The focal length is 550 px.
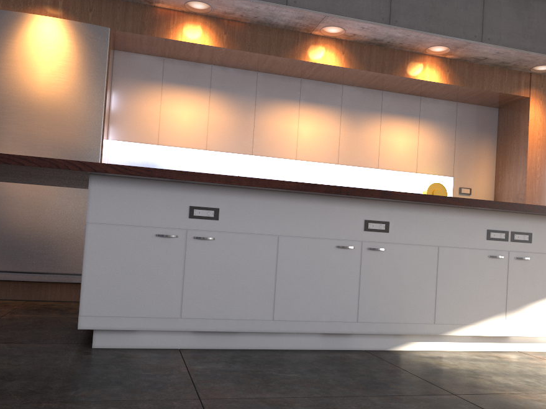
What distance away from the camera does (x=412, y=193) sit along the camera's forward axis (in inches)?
127

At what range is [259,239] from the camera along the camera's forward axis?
10.2 ft

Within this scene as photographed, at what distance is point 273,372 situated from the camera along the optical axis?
2.57 metres

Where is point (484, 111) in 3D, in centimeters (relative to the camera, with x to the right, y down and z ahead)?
(255, -112, 659)

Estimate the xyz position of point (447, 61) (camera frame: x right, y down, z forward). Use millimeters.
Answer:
(1865, -1533, 5883)

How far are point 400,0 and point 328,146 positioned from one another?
165 cm

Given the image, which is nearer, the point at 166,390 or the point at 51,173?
the point at 166,390

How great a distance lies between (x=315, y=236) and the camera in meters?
3.19

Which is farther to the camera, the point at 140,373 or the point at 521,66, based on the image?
the point at 521,66

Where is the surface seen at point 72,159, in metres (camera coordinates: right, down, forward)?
(-1.73, -0.39, 4.84)

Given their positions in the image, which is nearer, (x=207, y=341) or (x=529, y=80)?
(x=207, y=341)

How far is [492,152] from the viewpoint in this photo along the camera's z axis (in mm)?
6596

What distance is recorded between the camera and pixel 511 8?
5.53 m

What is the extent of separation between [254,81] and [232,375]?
401 cm

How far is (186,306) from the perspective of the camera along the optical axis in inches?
117

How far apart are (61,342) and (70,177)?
916mm

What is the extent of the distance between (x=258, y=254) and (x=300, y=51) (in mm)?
2997

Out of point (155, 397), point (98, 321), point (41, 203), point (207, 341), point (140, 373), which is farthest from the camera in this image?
point (41, 203)

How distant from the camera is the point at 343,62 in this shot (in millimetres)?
5583

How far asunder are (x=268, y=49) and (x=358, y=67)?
3.11 ft

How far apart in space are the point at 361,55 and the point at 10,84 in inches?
128

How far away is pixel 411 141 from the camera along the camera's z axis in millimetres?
6331

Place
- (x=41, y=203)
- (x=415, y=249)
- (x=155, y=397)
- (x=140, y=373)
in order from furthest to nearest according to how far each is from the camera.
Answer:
(x=41, y=203) → (x=415, y=249) → (x=140, y=373) → (x=155, y=397)
